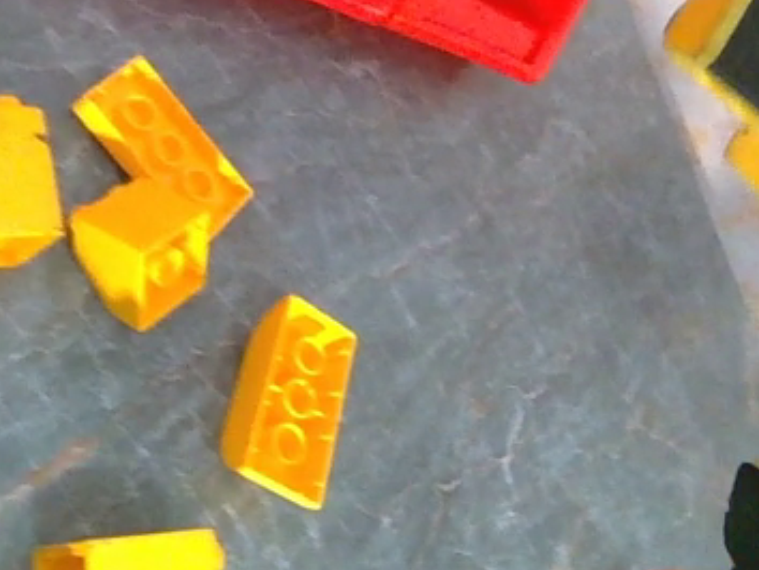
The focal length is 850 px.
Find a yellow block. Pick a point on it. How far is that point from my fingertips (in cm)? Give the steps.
Where the fingertips would meet: at (308, 506), depth ≈ 9.4 cm
Yellow block: at (296, 363), depth ≈ 28.4 cm
Ahead = object depth - fingertip depth = 28.4 - 9.4 = 19.0 cm
Right of the fingertips ≈ -0.2 cm
Down from the fingertips ≈ 2.2 cm
Straight-line distance = √(ahead² + right² + down²) = √(19.0² + (-0.2)² + 2.2²) = 19.1 cm
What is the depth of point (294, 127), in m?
0.356
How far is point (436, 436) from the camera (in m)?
0.347
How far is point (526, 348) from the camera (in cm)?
41.1
